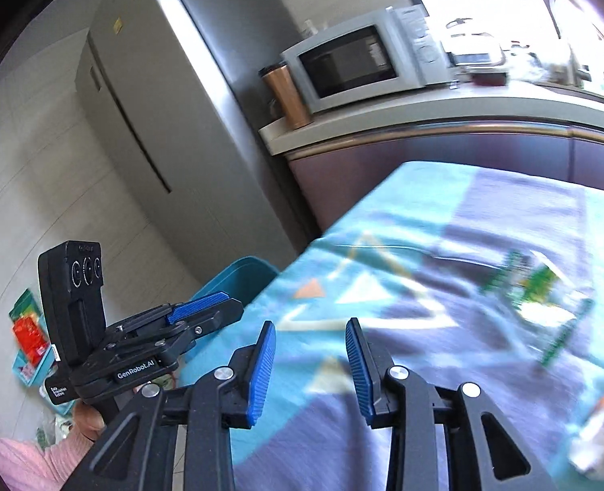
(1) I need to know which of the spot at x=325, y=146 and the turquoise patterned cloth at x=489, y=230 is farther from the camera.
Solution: The spot at x=325, y=146.
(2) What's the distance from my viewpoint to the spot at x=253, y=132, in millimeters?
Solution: 626 millimeters.
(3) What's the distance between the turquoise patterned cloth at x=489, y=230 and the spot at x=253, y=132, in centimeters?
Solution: 61.3 centimeters.
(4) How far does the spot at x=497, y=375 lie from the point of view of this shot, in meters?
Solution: 0.102 meters.
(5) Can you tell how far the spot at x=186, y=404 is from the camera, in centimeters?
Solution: 6.0 centimeters.
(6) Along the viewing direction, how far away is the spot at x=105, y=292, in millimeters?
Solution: 998 millimeters.
